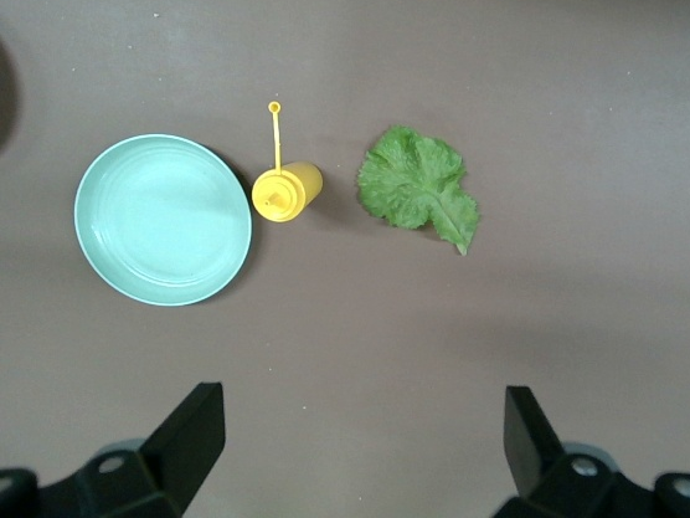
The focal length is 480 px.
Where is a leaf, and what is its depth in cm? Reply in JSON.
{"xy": [412, 173], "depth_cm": 54.0}
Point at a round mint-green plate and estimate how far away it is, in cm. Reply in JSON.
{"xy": [161, 206], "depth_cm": 55.8}
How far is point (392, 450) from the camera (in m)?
0.622
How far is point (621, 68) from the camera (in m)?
0.547
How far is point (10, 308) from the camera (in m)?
0.581
